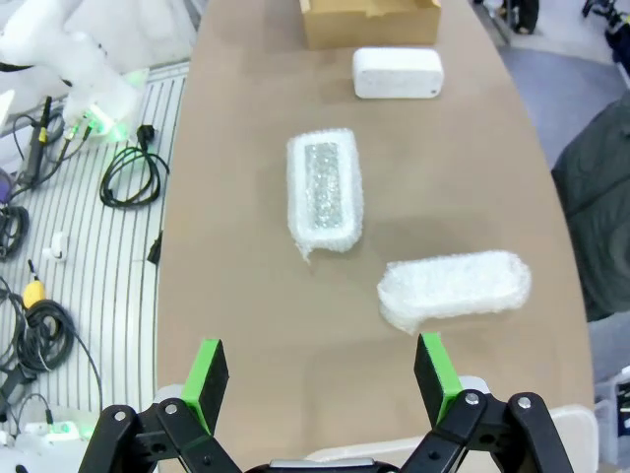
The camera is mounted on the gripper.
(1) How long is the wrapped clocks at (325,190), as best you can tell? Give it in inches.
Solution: 5.8 inches
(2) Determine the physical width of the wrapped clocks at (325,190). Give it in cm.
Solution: 8.9 centimeters
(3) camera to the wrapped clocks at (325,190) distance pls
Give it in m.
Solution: 0.422 meters
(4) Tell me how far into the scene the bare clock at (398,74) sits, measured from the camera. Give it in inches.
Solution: 18.9 inches
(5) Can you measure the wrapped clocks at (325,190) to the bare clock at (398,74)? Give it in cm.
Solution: 22.5 centimeters
